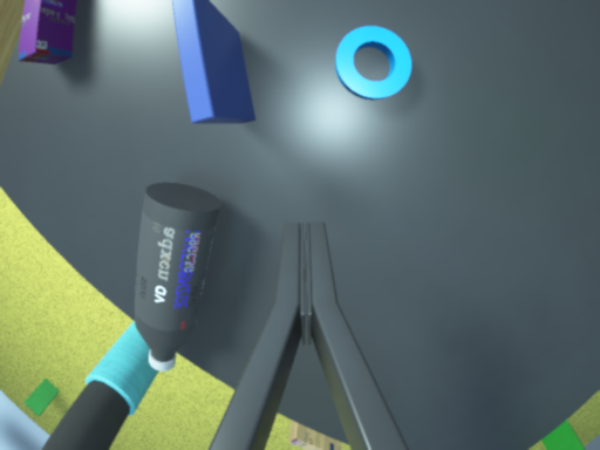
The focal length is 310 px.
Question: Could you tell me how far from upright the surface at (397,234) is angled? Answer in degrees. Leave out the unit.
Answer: 90

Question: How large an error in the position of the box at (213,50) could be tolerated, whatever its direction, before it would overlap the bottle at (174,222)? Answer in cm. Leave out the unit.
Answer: 6

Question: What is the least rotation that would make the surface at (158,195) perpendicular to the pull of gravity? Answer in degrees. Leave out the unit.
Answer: 89

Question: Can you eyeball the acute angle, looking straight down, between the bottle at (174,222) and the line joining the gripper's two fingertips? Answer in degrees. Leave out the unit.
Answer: 71

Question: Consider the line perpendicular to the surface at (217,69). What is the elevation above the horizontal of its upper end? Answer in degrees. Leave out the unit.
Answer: 0

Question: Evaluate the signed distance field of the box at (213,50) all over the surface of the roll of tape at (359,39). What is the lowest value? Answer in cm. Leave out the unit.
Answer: 7

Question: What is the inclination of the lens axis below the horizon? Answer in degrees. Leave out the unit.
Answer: 71

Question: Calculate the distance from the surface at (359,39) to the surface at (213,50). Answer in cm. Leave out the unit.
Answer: 11

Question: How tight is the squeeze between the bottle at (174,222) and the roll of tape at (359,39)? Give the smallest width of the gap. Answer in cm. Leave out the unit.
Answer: 13

